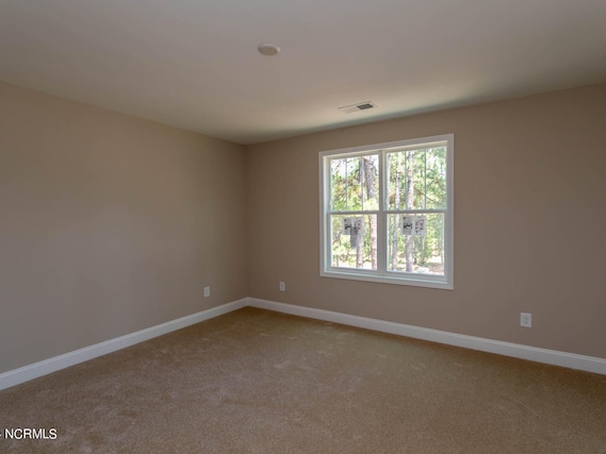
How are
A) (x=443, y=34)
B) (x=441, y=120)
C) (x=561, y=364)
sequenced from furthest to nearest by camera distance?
(x=441, y=120), (x=561, y=364), (x=443, y=34)

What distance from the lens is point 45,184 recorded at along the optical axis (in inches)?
112

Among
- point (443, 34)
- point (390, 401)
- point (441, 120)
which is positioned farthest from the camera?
point (441, 120)

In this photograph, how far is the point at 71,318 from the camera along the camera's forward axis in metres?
3.02

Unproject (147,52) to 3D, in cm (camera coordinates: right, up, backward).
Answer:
(-101, 113, -215)

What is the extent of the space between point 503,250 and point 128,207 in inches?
147

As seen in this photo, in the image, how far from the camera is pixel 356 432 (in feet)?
6.64

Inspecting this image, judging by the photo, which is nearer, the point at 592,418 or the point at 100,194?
the point at 592,418

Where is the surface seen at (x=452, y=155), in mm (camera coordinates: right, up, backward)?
(1496, 715, -3322)

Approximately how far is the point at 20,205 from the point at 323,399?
9.33ft

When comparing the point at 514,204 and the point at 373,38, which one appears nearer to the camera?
the point at 373,38

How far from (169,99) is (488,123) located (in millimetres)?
2958

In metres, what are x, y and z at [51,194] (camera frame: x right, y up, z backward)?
(-2.19, 0.29, -2.88)

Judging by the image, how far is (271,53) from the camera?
219cm

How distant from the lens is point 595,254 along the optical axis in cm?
272

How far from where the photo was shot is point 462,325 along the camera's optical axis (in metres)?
3.32

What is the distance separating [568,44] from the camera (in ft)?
6.79

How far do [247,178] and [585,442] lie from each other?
4336mm

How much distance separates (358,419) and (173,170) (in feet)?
10.5

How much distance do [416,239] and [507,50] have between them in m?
1.99

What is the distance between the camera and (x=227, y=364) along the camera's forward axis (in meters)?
2.99

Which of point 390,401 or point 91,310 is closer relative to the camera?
point 390,401

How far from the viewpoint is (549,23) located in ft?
6.10
